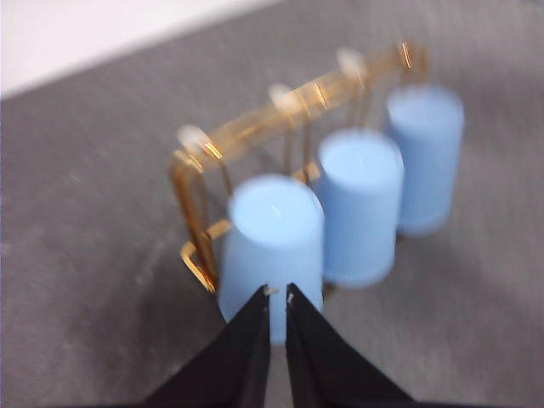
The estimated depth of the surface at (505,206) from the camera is 0.42 metres.
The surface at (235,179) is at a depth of 0.45 metres.
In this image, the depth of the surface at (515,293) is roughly 0.36 metres.
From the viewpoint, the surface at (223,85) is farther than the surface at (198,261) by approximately 0.18 metres.
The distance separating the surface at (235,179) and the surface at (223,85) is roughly 0.18 metres.
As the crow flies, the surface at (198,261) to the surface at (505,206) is 0.33 metres.
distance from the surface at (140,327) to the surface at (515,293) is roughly 0.34 metres
